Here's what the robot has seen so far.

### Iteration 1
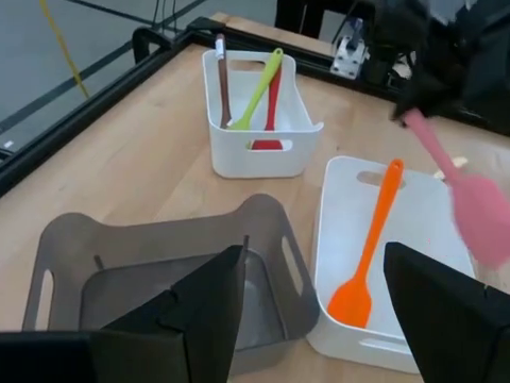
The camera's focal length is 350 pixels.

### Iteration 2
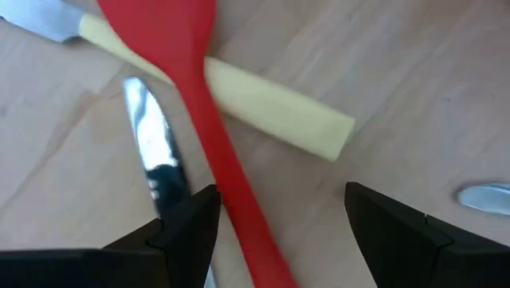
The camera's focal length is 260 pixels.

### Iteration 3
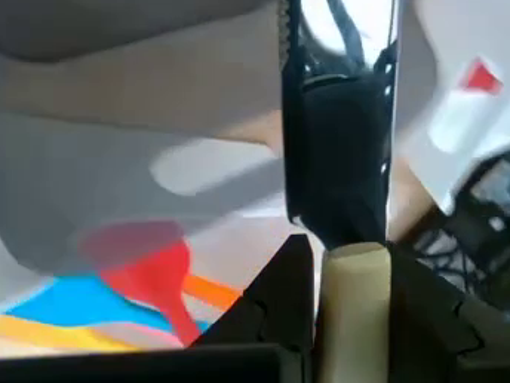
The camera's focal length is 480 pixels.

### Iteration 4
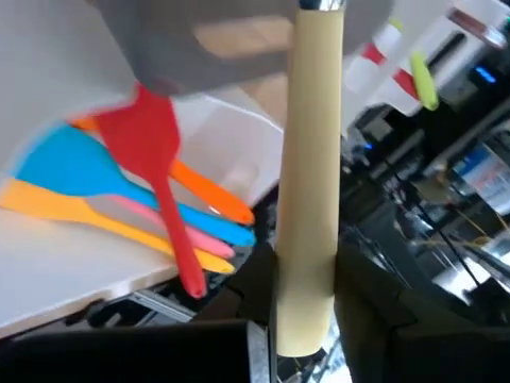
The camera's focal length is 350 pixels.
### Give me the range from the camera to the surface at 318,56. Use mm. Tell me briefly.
Its depth is about 87 millimetres.

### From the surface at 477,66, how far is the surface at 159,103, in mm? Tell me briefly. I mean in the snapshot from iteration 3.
Straight line: 155 millimetres.

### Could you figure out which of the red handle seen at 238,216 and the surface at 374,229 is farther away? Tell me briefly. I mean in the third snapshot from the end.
The farther one is the red handle seen at 238,216.

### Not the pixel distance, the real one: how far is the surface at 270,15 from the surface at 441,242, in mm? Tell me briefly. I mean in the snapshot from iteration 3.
Roughly 449 millimetres.

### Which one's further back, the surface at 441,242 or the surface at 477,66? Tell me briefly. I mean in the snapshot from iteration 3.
The surface at 441,242 is the farther one.

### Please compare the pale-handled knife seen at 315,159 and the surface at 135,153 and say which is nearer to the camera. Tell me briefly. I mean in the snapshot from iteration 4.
It's the pale-handled knife seen at 315,159.

